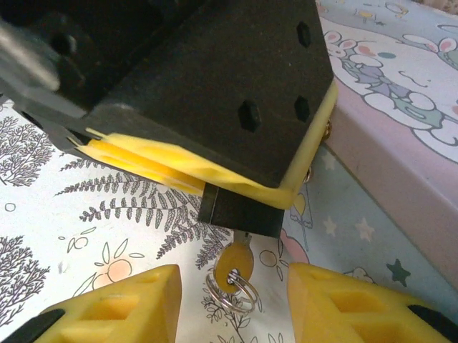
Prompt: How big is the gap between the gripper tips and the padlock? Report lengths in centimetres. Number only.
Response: 2.6

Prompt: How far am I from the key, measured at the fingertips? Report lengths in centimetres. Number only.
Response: 0.6

